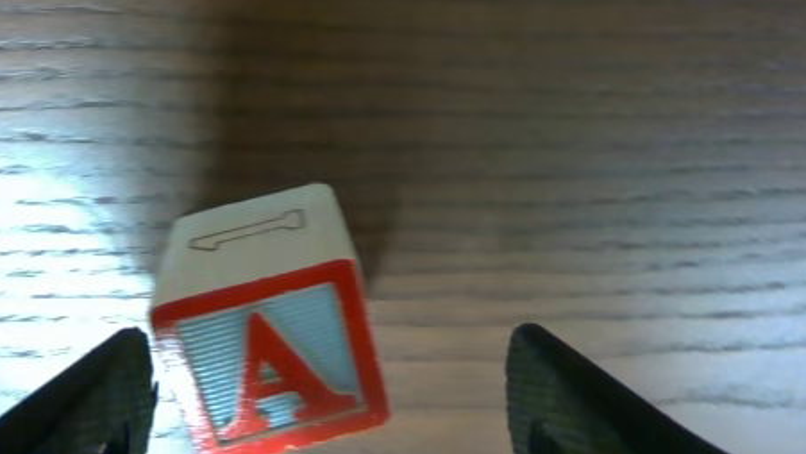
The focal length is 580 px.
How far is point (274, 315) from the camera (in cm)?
7.9
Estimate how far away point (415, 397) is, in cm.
12.4
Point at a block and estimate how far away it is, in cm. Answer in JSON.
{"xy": [274, 378], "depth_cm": 8.2}
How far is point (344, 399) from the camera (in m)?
0.08
